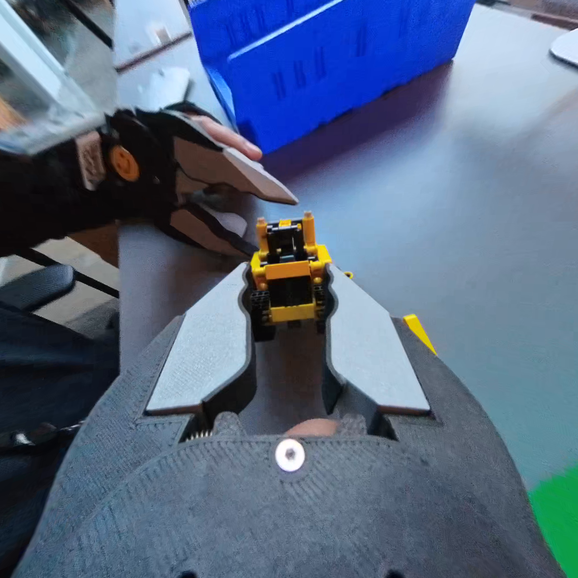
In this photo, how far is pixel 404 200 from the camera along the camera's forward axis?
0.747 ft

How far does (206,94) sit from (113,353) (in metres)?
0.46

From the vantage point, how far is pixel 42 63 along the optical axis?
3262mm

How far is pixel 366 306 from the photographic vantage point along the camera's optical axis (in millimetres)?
100

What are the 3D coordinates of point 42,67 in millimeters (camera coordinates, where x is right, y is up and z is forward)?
(-3273, 2941, 3226)

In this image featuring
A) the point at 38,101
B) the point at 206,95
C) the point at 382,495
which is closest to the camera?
the point at 382,495

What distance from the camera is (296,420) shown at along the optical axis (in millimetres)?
169

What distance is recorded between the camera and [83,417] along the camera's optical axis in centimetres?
27.4

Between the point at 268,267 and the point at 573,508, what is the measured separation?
19.4 centimetres

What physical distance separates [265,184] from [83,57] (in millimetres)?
5755

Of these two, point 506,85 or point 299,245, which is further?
point 506,85

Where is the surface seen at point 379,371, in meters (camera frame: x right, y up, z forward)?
(0.027, -0.025, 0.072)

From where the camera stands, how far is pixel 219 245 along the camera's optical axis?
22.3cm

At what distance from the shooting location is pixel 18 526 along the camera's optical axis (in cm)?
20.7

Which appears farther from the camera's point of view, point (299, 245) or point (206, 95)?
point (206, 95)

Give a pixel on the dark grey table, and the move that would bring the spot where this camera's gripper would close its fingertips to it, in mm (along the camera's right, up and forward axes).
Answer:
(438, 219), offset (130, 47, 58)

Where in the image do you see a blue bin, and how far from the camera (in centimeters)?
(328,62), 24.8 centimeters

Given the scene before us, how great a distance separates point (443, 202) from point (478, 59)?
228 mm

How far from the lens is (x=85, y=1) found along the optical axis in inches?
147.66
